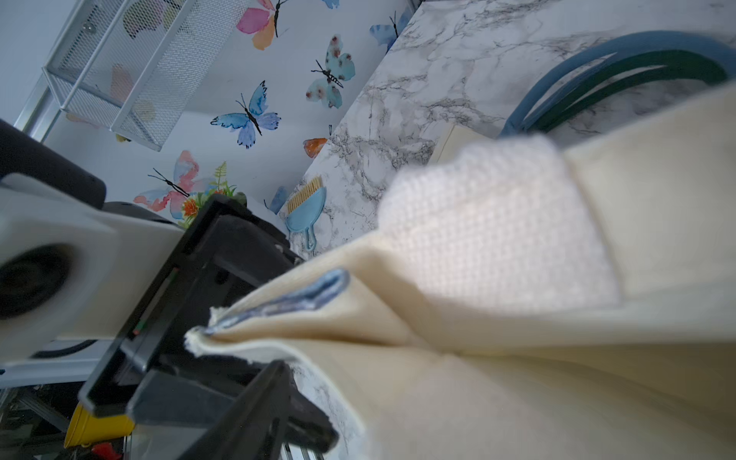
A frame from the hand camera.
> From this vantage point, how far off is the spot at (149,15)? Answer in centimeters. Digits only.
40.4
> From this vantage point, how far off is the spot at (96,406)? Answer in centimeters. Digits only.
10.4
> From this vantage point, how far off is the spot at (467,411)? Answer in centimeters. Digits only.
6.8
> From this vantage point, how far off is the spot at (183,278)? Answer in centimeters. Digits only.
11.4
> From this vantage point, how far off is the spot at (331,27)? Answer in centimeters. Digits only.
57.2
> From this vantage point, how far off is the spot at (266,369)? Answer in centimeters. Digits only.
8.4
> In this picture, how far from the camera is the spot at (535,101)? Answer in centimeters. Digits only.
30.7
